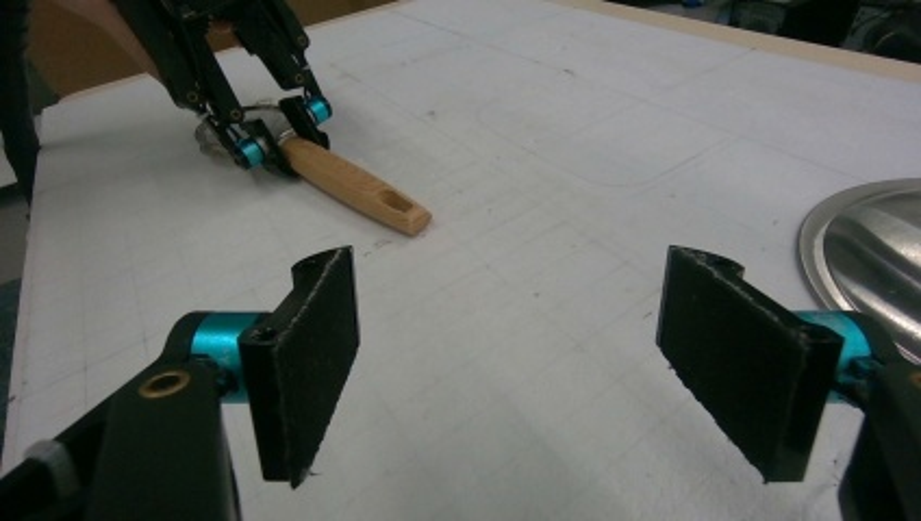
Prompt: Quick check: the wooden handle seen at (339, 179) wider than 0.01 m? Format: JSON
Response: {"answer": true}

